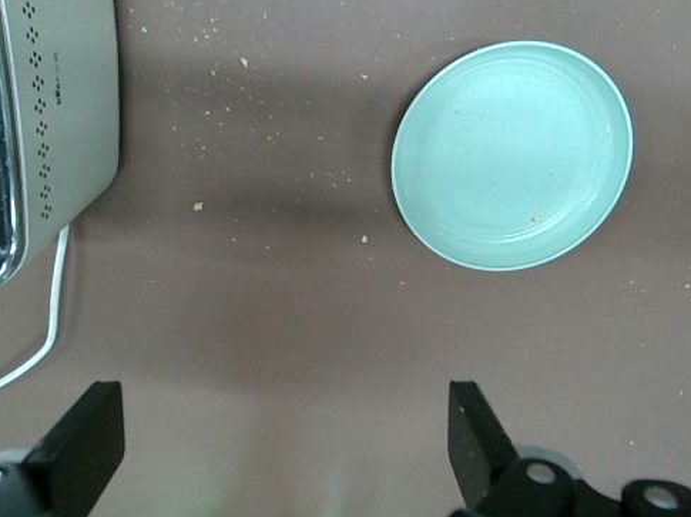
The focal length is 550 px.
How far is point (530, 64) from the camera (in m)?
0.44
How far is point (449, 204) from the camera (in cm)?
48.8
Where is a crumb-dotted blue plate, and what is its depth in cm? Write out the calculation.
Location: (515, 141)
Edges: (392, 155), (631, 155)
Size in the image = 631 − 392 = 239 px
True size ≈ 20.2 cm
Depth = focal length × true size ÷ size in the image = 550 × 20.2 ÷ 239 = 46.5 cm
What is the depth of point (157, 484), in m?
0.61
